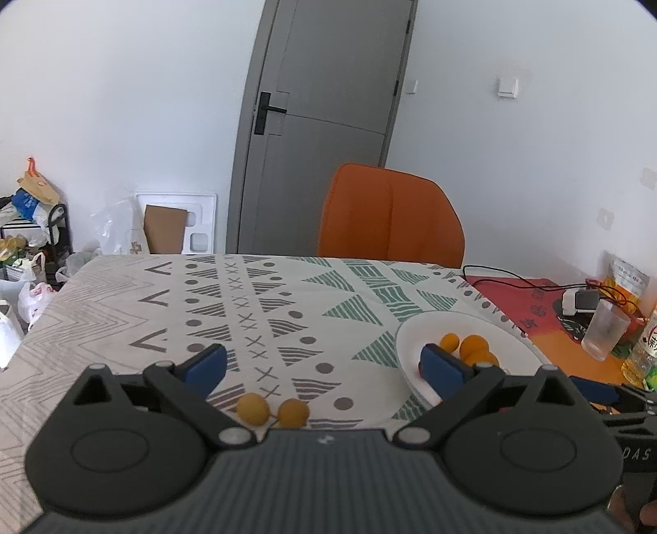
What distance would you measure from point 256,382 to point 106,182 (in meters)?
1.638

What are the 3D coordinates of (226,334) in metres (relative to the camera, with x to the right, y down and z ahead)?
(-0.107, 0.065, 0.316)

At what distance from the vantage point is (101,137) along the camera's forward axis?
1171mm

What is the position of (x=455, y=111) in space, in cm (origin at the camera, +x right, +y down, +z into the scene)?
(60.1, -75.1, 117.9)

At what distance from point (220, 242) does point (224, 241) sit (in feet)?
0.077

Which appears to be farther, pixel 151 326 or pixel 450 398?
pixel 151 326

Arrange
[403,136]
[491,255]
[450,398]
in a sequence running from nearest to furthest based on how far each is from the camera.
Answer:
1. [450,398]
2. [491,255]
3. [403,136]

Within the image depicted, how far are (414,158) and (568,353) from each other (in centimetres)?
132.4

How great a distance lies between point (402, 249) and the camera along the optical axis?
2.901 feet

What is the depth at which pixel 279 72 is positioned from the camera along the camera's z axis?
1.338 meters

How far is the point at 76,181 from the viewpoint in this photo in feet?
3.972

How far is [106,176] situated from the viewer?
1.279 m

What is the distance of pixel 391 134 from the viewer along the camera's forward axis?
1.684m

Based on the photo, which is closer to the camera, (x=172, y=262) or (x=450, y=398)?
(x=450, y=398)

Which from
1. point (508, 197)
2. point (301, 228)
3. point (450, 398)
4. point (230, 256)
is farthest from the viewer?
point (301, 228)

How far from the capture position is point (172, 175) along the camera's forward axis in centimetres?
142.0

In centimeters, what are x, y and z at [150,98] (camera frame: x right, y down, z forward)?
(-89.8, -90.1, 118.2)

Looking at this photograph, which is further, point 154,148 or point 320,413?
point 154,148

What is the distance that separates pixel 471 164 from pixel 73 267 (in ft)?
6.342

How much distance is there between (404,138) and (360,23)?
758 millimetres

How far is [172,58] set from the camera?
3.668 ft

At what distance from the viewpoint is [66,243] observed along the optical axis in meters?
1.279

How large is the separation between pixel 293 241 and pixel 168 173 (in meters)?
0.833
